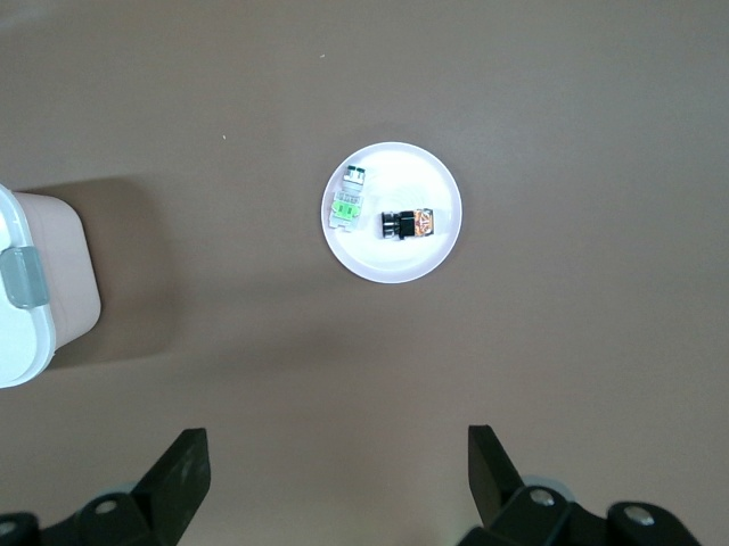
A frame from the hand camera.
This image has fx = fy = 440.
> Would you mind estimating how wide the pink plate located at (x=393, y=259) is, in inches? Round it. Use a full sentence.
The span of the pink plate located at (x=393, y=259) from edge to edge is 7 in.
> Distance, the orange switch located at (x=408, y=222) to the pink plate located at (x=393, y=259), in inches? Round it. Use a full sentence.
The real-world distance between the orange switch located at (x=408, y=222) and the pink plate located at (x=393, y=259) is approximately 2 in.
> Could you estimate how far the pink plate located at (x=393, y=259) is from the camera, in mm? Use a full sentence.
From where the picture was taken, the pink plate located at (x=393, y=259) is about 603 mm away.
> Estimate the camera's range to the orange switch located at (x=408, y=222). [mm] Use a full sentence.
The orange switch located at (x=408, y=222) sits 575 mm from the camera.
